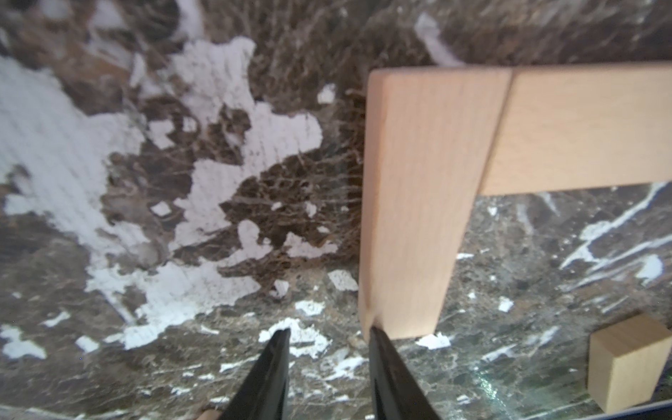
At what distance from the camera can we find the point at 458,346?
133 mm

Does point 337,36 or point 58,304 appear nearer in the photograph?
point 337,36

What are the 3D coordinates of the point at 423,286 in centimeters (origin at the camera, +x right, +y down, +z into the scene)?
(2.9, 2.4, 8.1)

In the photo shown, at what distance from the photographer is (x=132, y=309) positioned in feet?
0.301

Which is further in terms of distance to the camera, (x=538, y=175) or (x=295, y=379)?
(x=295, y=379)

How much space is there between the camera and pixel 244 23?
5.3cm

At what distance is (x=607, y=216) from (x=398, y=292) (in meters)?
0.091

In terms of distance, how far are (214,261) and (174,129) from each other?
44mm

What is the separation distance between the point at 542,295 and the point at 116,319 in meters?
0.188

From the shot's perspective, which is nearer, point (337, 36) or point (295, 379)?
point (337, 36)

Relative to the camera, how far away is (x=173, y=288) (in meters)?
0.089

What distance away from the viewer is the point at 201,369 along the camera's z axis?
11.6cm

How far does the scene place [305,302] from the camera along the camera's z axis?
101mm

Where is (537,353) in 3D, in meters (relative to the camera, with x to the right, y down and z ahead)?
(0.121, 0.081, 0.148)

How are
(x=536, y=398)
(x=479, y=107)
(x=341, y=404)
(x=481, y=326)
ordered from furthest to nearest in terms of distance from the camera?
1. (x=536, y=398)
2. (x=341, y=404)
3. (x=481, y=326)
4. (x=479, y=107)

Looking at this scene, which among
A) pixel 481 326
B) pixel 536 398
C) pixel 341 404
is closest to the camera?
pixel 481 326

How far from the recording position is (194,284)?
89 millimetres

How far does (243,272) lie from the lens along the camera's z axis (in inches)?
3.51

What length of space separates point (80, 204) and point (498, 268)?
151 mm

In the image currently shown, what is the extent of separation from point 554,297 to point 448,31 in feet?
0.421

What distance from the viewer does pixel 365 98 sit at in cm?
6.4

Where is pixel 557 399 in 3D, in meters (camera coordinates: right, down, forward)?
(0.167, 0.134, 0.187)

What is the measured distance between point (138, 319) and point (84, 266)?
0.093ft
